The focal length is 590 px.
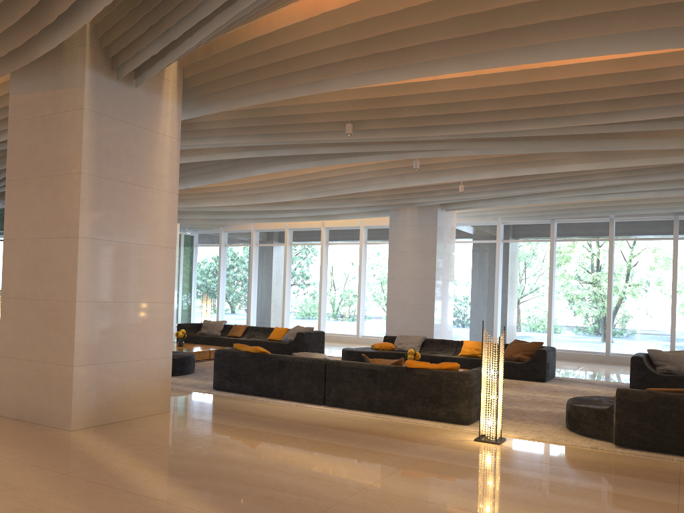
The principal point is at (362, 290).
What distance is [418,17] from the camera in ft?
16.8

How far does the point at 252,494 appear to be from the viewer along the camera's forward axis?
13.4ft

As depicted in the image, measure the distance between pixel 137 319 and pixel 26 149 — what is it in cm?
210

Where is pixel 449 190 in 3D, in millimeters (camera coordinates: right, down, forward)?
(1811, -2087, 12279)

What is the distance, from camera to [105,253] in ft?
19.7

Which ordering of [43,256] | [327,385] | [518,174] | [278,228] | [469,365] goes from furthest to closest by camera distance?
[278,228] → [469,365] → [518,174] → [327,385] → [43,256]

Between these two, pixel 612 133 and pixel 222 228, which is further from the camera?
pixel 222 228

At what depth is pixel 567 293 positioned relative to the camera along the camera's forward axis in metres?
14.9

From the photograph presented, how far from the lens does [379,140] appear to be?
26.2 ft

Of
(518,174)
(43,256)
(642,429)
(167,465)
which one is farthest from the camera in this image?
(518,174)

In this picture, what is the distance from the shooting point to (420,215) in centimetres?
1401

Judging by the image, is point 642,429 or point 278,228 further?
point 278,228

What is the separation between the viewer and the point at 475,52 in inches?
206

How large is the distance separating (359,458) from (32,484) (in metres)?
2.47

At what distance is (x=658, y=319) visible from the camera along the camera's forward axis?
1391 centimetres

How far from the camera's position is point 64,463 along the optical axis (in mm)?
4670

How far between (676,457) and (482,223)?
11039 millimetres

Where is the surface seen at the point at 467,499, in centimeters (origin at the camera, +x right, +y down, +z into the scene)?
(73, 146, 413)

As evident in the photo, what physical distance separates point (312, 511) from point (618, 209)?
1201cm

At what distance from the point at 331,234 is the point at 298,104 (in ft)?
35.3

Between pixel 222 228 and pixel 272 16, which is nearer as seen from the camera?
pixel 272 16

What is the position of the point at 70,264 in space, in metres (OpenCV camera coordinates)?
(-2.85, -0.26, 5.78)

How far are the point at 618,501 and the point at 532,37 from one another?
12.3 feet
